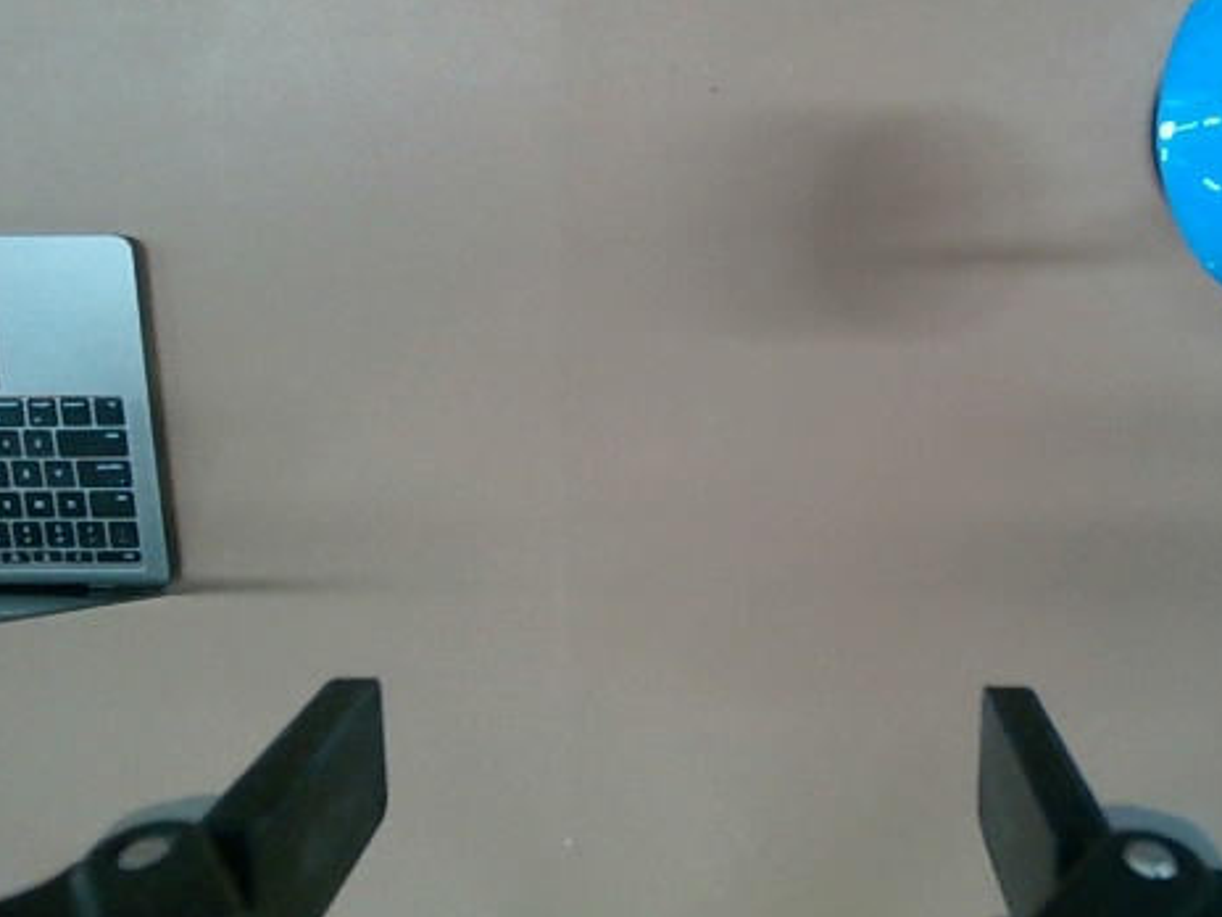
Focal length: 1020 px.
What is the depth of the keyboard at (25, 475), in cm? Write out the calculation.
Physical size ≈ 10.1 cm
Edge pixels: (25, 399), (25, 565)
Size in the image = 565 − 399 = 166 px
Distance = focal length × physical size ÷ size in the image = 1020 × 10.1 ÷ 166 = 62.1 cm
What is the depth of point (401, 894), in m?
0.639
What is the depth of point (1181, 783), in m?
0.621
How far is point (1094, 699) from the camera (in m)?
0.613
